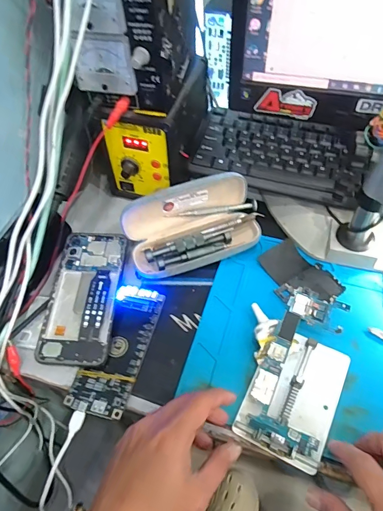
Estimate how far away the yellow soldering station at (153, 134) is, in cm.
50.7
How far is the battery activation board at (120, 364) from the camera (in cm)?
40.4
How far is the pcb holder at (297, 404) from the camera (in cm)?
36.7
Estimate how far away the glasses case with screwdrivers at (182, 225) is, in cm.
45.6
